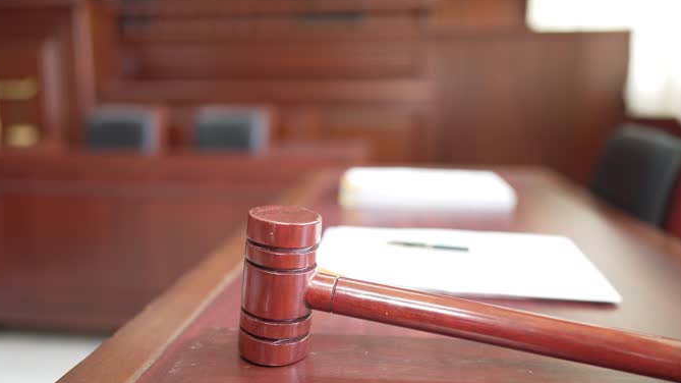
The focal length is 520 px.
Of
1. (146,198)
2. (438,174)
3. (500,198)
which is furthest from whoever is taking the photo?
(146,198)

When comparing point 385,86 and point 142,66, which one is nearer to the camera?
point 385,86

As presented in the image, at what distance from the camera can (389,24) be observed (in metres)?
3.53

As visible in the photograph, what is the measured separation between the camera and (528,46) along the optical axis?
323 centimetres

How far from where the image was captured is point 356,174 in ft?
3.34

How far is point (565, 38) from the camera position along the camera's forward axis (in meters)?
3.17

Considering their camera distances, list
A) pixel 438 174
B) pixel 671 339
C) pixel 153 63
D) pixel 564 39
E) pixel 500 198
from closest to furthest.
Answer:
pixel 671 339 < pixel 500 198 < pixel 438 174 < pixel 564 39 < pixel 153 63

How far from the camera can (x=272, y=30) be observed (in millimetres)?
4267

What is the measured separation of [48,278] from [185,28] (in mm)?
3072

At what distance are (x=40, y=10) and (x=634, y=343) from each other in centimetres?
406

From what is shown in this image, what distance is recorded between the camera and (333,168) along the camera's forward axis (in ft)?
4.86

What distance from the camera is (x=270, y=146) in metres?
2.73

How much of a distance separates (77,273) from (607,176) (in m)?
1.73

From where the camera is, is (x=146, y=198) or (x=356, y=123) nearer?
(x=146, y=198)

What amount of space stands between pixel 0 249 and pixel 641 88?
314cm

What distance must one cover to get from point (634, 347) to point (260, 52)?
11.7ft

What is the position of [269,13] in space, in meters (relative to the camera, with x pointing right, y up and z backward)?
(-0.64, 1.60, -4.64)

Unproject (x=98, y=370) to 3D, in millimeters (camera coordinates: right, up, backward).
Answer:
(-189, -140, -411)

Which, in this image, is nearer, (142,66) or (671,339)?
(671,339)

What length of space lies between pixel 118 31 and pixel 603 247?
13.4ft

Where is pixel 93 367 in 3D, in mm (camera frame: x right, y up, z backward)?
(-196, -139, -416)

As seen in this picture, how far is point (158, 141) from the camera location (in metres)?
2.59

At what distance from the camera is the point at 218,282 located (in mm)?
583
